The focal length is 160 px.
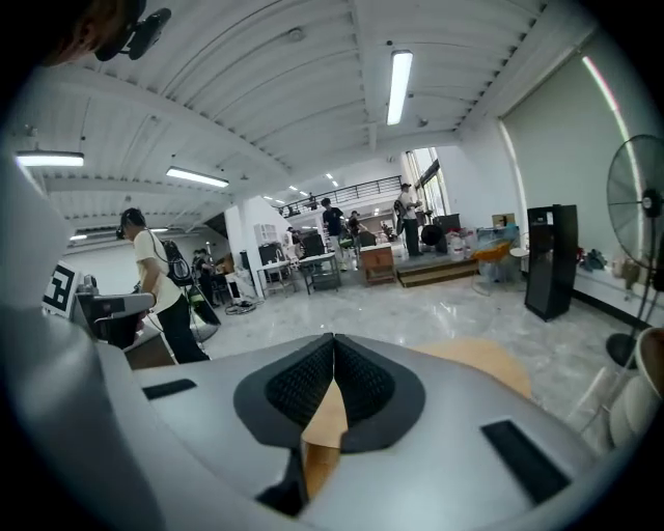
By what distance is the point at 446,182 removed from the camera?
3.531 meters

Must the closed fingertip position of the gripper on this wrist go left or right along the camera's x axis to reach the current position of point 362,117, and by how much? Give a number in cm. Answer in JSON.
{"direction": "right", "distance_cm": 43.5}

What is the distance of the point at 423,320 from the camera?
159.0 centimetres

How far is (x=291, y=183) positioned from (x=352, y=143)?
5.280 ft

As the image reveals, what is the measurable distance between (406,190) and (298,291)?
3.649m

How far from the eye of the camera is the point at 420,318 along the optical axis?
165.2 centimetres

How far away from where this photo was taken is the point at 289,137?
7.140 feet

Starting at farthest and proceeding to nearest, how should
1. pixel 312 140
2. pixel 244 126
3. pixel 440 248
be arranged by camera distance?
pixel 440 248 → pixel 312 140 → pixel 244 126

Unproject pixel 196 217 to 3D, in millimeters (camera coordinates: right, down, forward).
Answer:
(-4463, -1326, 3977)

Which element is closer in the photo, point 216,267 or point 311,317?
point 311,317

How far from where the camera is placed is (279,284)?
3.799 meters

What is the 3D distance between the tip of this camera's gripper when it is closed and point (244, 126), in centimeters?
270.2

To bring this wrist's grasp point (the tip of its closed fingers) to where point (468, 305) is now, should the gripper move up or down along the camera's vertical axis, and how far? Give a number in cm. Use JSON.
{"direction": "down", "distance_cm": 53.6}

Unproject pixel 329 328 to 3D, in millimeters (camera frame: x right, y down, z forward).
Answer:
(-79, 901, 1920)

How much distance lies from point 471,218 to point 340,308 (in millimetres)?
3524

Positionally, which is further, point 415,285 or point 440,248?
point 440,248

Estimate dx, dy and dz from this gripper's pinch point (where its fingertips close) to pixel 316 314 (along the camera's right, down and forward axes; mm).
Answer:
(-285, 832, 2263)

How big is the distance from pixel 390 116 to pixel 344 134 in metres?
1.030

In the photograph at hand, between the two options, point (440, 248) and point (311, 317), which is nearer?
point (311, 317)

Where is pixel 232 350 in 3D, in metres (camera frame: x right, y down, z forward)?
(-1.360, 1.215, 1.686)

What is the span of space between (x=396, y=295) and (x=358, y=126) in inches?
115.40

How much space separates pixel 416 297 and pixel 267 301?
123.68 inches

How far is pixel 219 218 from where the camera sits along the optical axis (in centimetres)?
435.9

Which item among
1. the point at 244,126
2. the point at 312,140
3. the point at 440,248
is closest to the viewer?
the point at 244,126

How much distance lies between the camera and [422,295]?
7.192ft

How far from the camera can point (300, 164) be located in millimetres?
3203

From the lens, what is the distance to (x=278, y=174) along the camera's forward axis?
332.4cm
